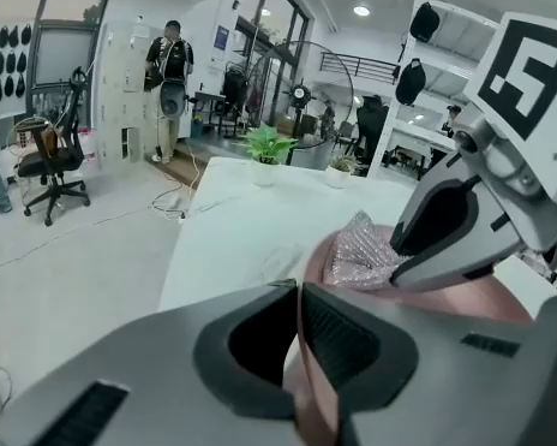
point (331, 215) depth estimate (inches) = 10.9
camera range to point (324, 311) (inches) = 3.3
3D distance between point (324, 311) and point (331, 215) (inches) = 8.3
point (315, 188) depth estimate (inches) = 14.5
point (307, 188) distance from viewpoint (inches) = 14.2
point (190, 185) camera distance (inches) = 73.4
